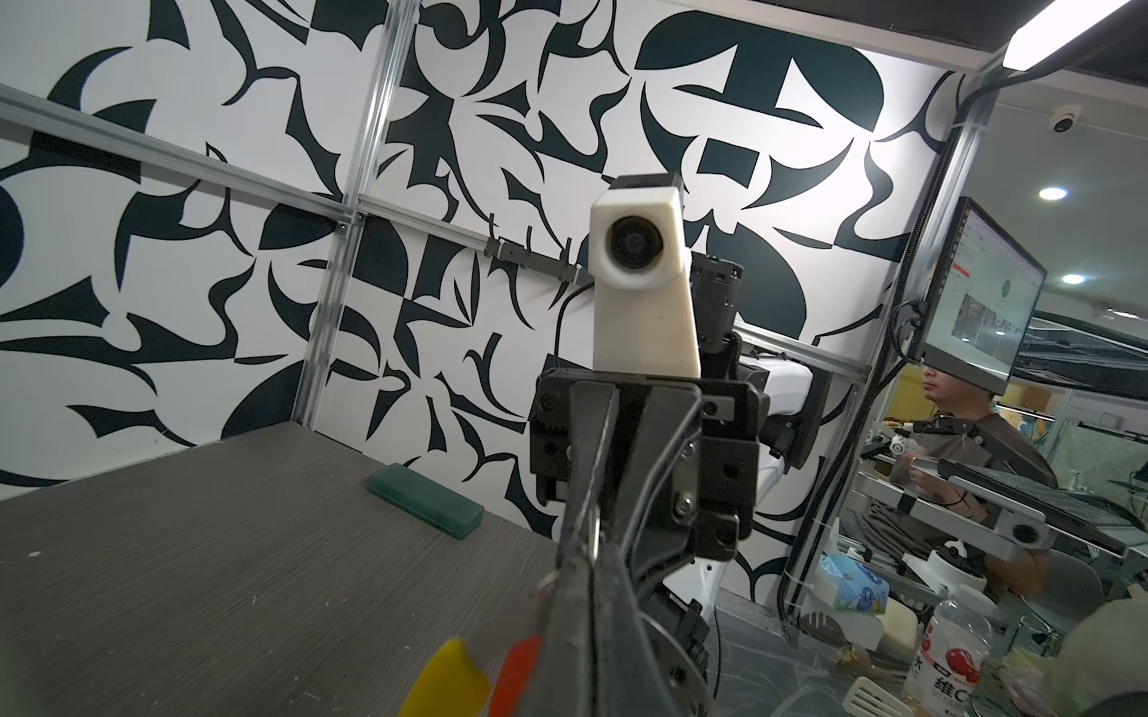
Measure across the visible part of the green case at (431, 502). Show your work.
Physical span ≈ 19.9 cm
Edges: (374, 473), (477, 526)
Span in pixels = √((477 - 374)² + (526 - 473)²) = 116 px
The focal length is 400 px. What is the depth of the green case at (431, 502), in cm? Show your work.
Distance from the camera = focal length × physical span / span in pixels = 400 × 19.9 / 116 = 68.6 cm
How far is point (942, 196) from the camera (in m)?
0.639
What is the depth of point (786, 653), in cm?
63.6
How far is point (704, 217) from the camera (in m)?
0.730
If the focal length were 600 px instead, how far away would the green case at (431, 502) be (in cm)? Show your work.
Distance from the camera = focal length × physical span / span in pixels = 600 × 19.9 / 116 = 102.9 cm
